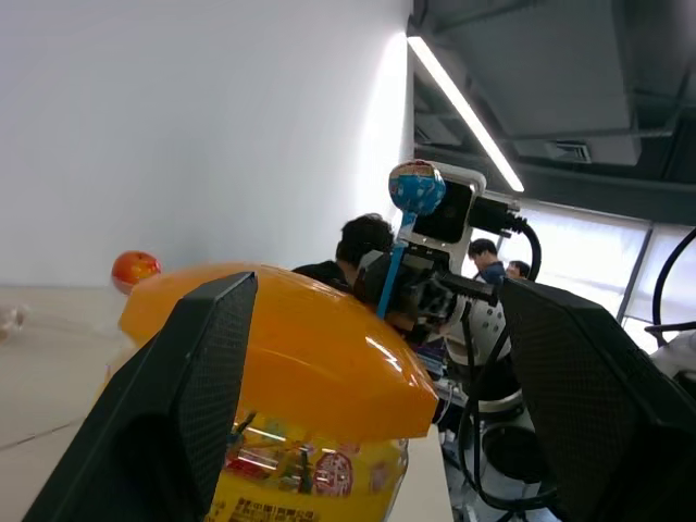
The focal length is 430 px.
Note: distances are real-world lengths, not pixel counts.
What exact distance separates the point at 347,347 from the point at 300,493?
0.178 ft

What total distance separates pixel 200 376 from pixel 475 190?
0.244m

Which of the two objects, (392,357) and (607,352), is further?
(392,357)

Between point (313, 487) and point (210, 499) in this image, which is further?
point (313, 487)

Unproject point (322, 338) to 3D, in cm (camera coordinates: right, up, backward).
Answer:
(-0.9, -2.7, -15.5)

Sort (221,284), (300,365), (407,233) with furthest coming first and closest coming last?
(407,233) > (300,365) > (221,284)

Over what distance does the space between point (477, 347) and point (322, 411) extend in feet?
0.743

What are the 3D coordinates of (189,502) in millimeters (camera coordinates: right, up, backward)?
(-25, -38, -67)

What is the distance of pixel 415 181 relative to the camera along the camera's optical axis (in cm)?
19.7

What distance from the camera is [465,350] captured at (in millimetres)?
350

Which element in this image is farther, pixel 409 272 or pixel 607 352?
pixel 409 272

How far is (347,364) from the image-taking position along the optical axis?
151mm

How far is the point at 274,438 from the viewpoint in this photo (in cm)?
14.9

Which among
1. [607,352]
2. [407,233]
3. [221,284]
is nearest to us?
[607,352]

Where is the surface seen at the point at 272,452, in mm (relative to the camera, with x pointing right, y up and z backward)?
(-26, -66, -150)

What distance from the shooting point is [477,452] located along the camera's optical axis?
36.5 centimetres

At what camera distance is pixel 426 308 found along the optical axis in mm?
246

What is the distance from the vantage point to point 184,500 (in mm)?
66

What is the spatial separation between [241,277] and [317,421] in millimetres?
74

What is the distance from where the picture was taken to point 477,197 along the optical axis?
276 millimetres

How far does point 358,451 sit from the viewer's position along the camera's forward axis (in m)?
0.159
